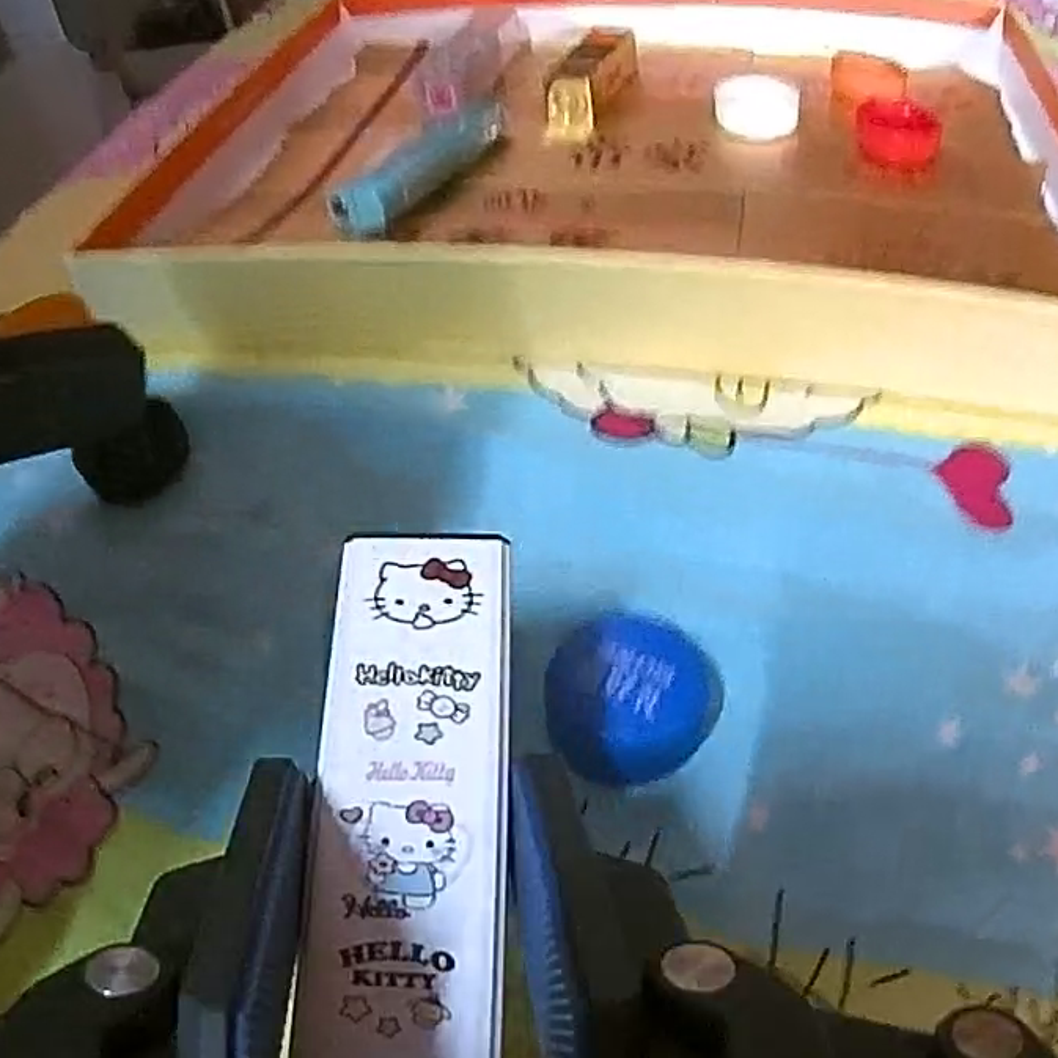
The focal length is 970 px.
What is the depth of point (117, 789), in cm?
18.4
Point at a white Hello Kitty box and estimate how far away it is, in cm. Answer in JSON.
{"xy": [417, 777], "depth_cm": 11.9}
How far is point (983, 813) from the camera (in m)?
0.144
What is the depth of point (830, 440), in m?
0.207
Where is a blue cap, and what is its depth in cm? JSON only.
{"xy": [632, 698], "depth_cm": 16.1}
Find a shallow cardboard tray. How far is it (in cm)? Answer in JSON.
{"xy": [582, 345], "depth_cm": 23.3}
